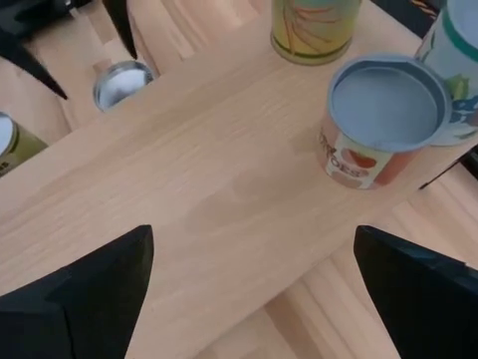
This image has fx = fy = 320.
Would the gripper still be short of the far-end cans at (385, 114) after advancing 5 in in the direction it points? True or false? False.
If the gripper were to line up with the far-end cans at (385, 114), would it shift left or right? Right.
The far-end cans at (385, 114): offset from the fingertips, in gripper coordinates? Right: 3.2 in; up: 1.1 in; forward: 3.6 in.
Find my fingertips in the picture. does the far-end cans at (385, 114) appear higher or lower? Higher.
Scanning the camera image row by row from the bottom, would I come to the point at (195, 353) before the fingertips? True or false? True.
